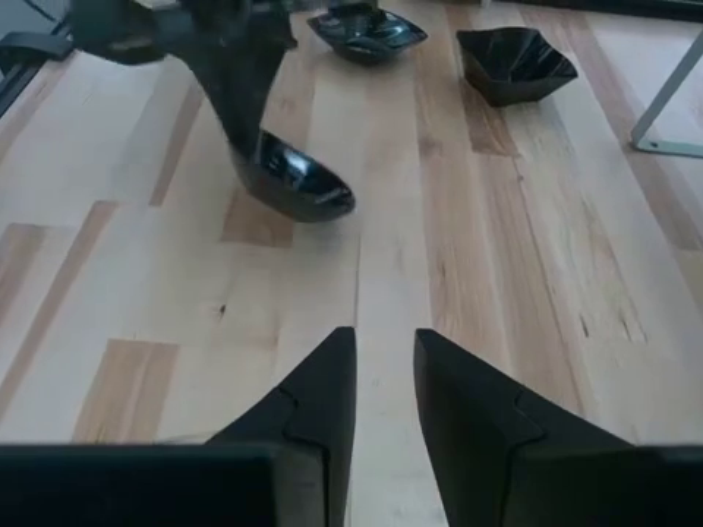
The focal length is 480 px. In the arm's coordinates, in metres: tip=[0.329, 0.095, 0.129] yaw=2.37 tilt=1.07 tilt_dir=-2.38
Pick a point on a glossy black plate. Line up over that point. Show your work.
Glossy black plate: pixel (292, 183)
Going straight down, the gripper lands at: (343, 506)
Gap right in the image ≈ -0.034 m
Gap up in the image ≈ 0.165 m
Image right, in the arm's axes = (cos(yaw), sin(yaw)) = (cos(2.37), sin(2.37)) = (-0.717, 0.697)
Image up, in the arm's axes = (-sin(yaw), cos(yaw)) = (-0.697, -0.717)
Move = gap right * image right + gap up * image up = -0.034 * (-0.717, 0.697) + 0.165 * (-0.697, -0.717) = (-0.091, -0.142) m
Target = tip + move = (0.329, 0.095) + (-0.091, -0.142) = (0.238, -0.047) m
Length of the move = sqrt((-0.091)^2 + (-0.142)^2) = 0.169 m
Lined up before the move (within 0.02 m)? 0.169 >= 0.02, so no
